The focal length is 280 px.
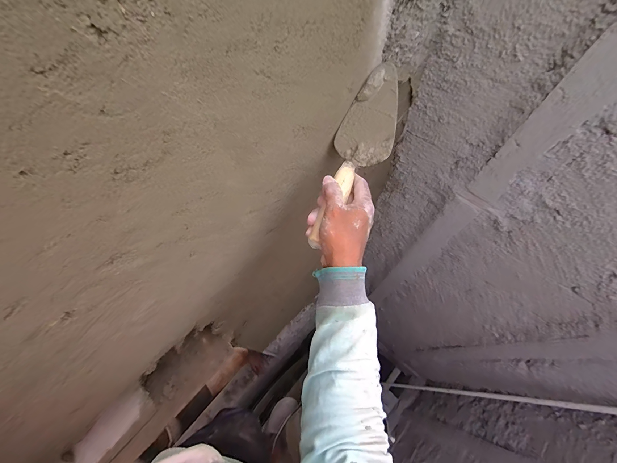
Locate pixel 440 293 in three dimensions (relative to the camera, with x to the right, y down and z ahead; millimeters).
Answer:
(581, 273, 1229)

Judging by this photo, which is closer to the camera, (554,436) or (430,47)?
(430,47)

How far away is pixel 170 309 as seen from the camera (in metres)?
0.397

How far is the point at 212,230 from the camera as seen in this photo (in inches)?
14.22

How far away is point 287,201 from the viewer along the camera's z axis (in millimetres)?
468

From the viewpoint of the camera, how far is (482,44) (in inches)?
20.12

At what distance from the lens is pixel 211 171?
293 millimetres

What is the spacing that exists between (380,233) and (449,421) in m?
1.342

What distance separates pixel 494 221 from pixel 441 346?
115.7 centimetres

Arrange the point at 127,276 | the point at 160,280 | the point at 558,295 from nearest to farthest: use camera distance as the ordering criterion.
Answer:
1. the point at 127,276
2. the point at 160,280
3. the point at 558,295

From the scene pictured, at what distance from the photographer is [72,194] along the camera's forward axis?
0.200m

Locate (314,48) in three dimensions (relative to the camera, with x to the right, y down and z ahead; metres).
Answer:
(0.006, -0.194, 0.297)

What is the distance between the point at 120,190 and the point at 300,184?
278 mm

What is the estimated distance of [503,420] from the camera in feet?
4.385

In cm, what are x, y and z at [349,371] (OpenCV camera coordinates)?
(4.5, 15.5, 30.9)

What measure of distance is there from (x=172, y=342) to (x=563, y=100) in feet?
2.528

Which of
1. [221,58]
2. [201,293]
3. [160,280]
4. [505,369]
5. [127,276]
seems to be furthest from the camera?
[505,369]

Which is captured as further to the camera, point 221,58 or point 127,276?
point 127,276

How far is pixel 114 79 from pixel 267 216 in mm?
283

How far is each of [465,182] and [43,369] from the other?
2.781ft

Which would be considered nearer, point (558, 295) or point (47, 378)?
point (47, 378)

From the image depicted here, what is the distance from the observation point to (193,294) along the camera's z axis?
1.390ft

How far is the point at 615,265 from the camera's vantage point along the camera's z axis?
62.0 cm
